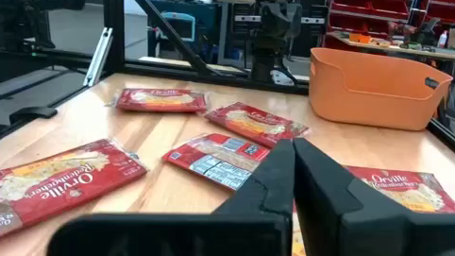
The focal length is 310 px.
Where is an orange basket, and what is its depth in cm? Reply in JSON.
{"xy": [389, 96], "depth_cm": 57.5}
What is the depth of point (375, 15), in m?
3.58
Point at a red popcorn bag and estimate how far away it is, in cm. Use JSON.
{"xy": [11, 196], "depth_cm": 29.4}
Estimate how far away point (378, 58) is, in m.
0.72
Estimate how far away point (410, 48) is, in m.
2.95
